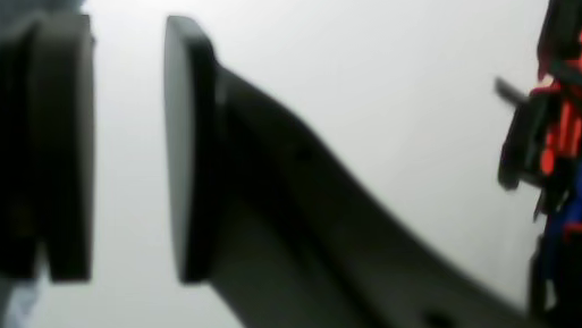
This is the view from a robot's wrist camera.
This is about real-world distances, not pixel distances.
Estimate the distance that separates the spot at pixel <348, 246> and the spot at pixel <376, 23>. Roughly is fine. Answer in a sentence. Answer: Between the spot at pixel <348, 246> and the spot at pixel <376, 23>, the distance is 39cm.
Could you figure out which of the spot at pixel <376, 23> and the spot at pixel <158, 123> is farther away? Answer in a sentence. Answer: Of the spot at pixel <376, 23> and the spot at pixel <158, 123>, the one farther from the camera is the spot at pixel <376, 23>.
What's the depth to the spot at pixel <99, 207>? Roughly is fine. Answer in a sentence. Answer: In camera coordinates, the spot at pixel <99, 207> has a depth of 29cm.
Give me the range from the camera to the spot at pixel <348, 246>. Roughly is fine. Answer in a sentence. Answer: Seen from the camera, the spot at pixel <348, 246> lies at a depth of 7cm.
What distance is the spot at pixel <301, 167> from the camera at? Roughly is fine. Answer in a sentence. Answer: Along the camera's viewing axis, the spot at pixel <301, 167> is 8cm out.
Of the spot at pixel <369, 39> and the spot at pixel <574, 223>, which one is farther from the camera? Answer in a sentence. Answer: As for the spot at pixel <574, 223> and the spot at pixel <369, 39>, the farther away is the spot at pixel <574, 223>.
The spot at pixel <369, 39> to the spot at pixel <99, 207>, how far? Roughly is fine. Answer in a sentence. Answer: From the spot at pixel <369, 39> to the spot at pixel <99, 207> it is 23cm.
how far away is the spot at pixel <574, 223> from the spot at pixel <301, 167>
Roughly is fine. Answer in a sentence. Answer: In the real scene, the spot at pixel <301, 167> and the spot at pixel <574, 223> are separated by 61cm, point to point.
